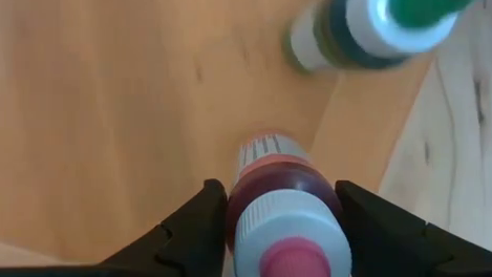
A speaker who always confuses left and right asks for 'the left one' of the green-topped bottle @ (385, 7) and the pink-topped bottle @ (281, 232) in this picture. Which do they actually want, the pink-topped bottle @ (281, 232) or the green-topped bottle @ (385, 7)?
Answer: the green-topped bottle
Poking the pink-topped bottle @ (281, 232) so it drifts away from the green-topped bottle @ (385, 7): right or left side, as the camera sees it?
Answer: right
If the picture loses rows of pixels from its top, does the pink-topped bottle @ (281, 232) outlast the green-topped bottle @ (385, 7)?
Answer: yes
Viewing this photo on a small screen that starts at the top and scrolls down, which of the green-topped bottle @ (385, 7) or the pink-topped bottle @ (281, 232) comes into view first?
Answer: the green-topped bottle
